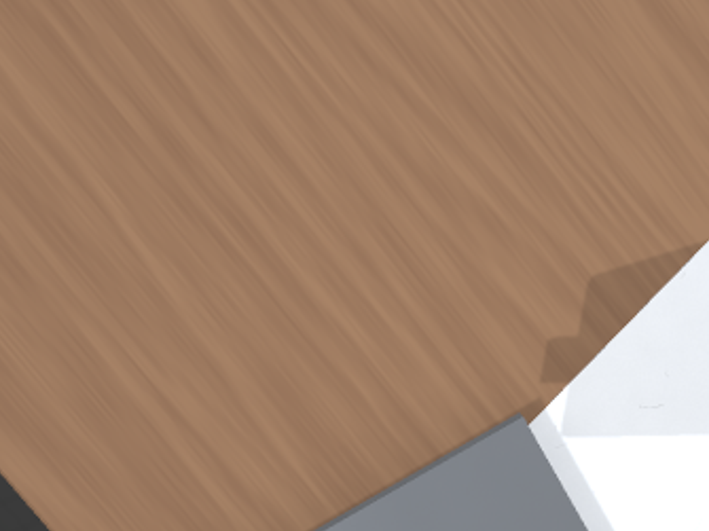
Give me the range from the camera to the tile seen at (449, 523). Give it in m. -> around 0.220 m
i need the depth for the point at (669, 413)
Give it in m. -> around 0.225 m
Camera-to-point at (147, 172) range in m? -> around 0.246 m
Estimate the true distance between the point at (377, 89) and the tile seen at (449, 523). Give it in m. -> around 0.132 m
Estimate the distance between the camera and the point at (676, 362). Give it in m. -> around 0.226 m
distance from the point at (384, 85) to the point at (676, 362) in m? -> around 0.123 m
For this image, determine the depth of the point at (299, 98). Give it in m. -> around 0.243 m
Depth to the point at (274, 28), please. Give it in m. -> around 0.245 m
